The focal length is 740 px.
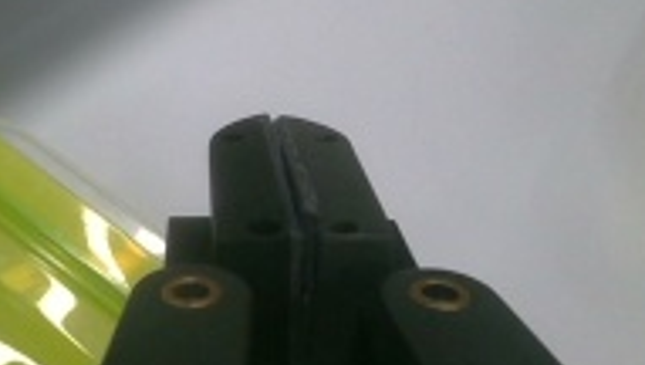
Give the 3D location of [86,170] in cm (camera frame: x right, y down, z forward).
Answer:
(-5.6, -0.3, 16.8)

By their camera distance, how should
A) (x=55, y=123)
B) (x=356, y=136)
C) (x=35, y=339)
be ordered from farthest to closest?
(x=356, y=136)
(x=55, y=123)
(x=35, y=339)

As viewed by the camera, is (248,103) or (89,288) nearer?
(89,288)

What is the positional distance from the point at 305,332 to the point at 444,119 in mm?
128

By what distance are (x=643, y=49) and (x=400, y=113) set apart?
88 mm

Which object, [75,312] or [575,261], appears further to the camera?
[575,261]

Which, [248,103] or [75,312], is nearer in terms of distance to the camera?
[75,312]

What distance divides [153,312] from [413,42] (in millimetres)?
156

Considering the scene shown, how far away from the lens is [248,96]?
0.19m

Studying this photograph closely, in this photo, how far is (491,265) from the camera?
0.625ft

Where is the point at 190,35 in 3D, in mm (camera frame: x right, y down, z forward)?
(-36, -39, 193)

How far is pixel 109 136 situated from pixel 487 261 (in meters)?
0.10

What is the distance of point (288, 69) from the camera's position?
19.8 cm

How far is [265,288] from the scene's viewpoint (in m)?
0.09

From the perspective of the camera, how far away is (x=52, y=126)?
0.17m

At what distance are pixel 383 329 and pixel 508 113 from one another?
14.6cm

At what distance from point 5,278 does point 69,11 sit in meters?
0.07

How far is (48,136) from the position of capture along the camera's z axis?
0.555 ft

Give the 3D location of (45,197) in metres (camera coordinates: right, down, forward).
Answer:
(-0.062, 0.003, 0.156)

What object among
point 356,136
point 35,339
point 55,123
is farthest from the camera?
point 356,136

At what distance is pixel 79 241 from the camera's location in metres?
0.15

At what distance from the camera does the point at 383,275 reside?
0.09 metres

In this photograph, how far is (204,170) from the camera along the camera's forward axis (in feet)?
0.58
